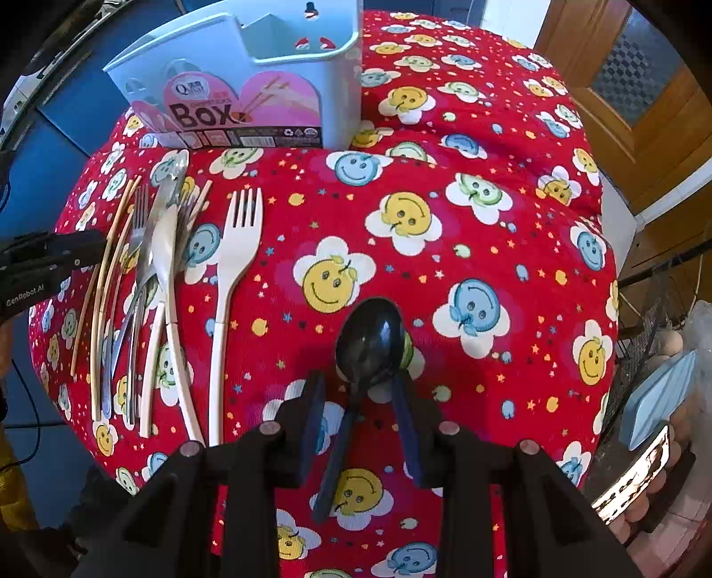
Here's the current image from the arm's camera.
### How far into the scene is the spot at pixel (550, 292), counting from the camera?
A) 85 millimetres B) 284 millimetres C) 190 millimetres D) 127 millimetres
D

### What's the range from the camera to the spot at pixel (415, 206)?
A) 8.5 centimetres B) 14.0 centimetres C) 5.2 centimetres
B

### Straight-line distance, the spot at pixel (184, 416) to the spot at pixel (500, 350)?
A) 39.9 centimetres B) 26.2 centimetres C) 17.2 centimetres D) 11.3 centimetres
C

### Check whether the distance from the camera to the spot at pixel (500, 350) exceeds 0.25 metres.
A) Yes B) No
B

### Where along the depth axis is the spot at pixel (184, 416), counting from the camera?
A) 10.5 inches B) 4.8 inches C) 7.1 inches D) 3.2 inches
B

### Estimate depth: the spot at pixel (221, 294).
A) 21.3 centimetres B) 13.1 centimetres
B

